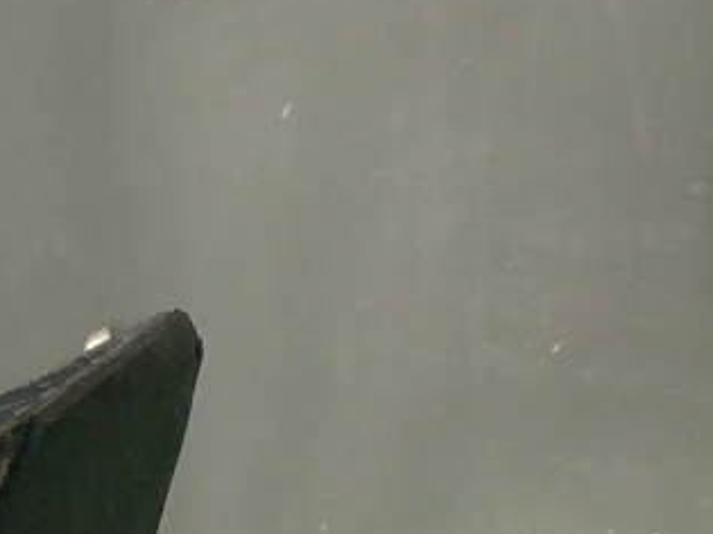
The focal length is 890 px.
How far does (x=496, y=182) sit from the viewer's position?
33.7 centimetres

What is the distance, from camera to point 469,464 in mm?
348

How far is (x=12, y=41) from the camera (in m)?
0.55

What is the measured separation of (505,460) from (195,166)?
21.4 centimetres

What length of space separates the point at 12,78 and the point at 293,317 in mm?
266

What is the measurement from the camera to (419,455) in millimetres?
363

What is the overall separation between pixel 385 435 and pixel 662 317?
13.2 cm

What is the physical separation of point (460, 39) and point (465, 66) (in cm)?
1.1

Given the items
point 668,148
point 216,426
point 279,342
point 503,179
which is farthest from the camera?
point 216,426

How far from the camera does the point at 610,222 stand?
30.7 centimetres

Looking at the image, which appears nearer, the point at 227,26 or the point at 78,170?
the point at 227,26

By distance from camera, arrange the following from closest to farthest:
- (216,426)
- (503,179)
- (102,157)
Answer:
(503,179) < (216,426) < (102,157)

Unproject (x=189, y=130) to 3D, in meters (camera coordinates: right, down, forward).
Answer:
(-0.082, -0.069, 0.452)

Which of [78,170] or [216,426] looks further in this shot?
[78,170]

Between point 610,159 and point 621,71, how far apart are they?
0.03m

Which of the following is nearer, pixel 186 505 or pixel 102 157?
pixel 186 505

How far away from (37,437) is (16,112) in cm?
49.2

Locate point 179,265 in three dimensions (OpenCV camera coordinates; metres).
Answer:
(-0.086, -0.001, 0.457)

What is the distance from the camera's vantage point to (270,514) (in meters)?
0.42

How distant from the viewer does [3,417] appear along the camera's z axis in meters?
0.10

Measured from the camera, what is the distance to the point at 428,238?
359 mm

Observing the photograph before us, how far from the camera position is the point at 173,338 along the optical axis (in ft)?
0.47

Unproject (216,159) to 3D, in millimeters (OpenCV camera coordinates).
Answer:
(-66, -52, 439)
